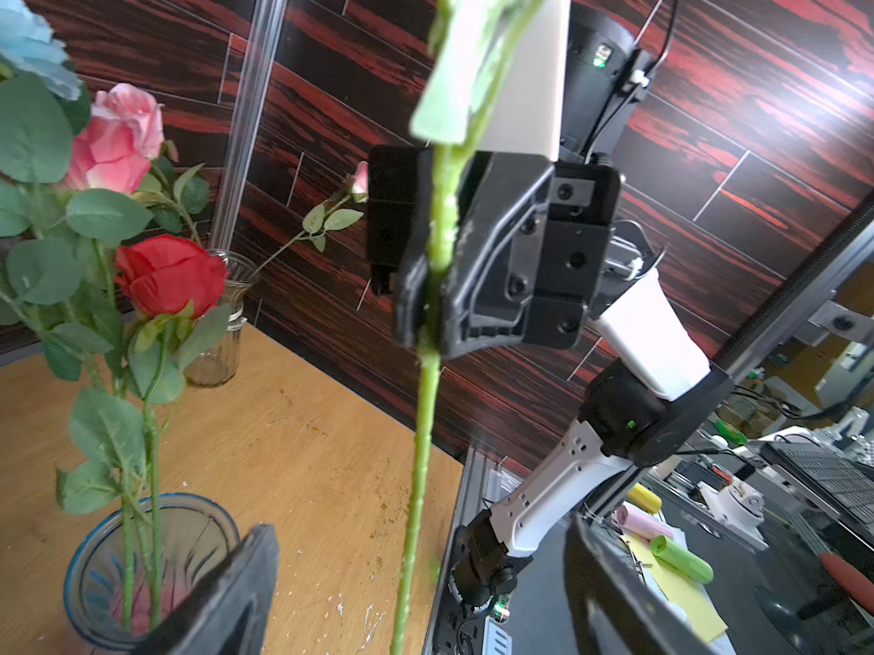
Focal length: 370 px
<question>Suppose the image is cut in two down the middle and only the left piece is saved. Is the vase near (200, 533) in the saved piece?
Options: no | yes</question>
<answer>yes</answer>
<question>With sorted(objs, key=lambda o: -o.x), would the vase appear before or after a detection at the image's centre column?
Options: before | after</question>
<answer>after</answer>
